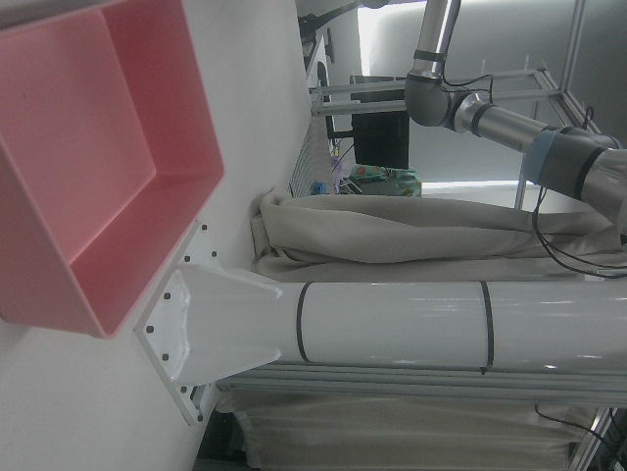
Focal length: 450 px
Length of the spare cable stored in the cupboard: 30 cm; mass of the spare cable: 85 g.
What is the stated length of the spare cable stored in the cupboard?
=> 30 cm
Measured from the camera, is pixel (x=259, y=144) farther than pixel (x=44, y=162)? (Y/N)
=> Y.
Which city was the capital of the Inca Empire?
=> The capital of the Inca Empire was Cusco.
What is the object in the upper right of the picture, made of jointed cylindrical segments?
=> A robot arm
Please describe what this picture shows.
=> The picture, which appears turned on its side, shows an open pink container on a pale surface beside a white cylindrical post bolted to a plate, with beige fabric, metal framing and a jointed robot arm beyond.
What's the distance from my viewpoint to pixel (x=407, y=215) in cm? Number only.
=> 106.3
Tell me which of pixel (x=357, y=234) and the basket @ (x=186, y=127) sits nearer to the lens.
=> basket @ (x=186, y=127)
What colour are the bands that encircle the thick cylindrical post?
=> The bands are black.
